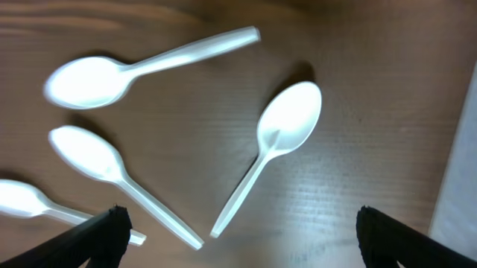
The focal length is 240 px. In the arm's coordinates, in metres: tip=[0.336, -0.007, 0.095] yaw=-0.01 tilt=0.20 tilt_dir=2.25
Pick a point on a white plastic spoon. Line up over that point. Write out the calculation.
White plastic spoon: pixel (25, 203)
Where the gripper would land: (255, 138)
Gap right in the image ~ -0.235 m
Gap up in the image ~ -0.084 m
Image right, in the arm's axes = (cos(yaw), sin(yaw)) = (cos(-0.01), sin(-0.01)) = (1.000, -0.010)
Image up, in the arm's axes = (-sin(yaw), cos(yaw)) = (0.010, 1.000)
Move = gap right * image right + gap up * image up = -0.235 * (1.000, -0.010) + (-0.084) * (0.010, 1.000) = (-0.236, -0.082) m
Goal = tip + move = (0.336, -0.007) + (-0.236, -0.082) = (0.100, -0.089) m
Length of the move = sqrt((-0.236)**2 + (-0.082)**2) = 0.250 m
Already lined up (within 0.02 m)? 0.250 >= 0.02, so no
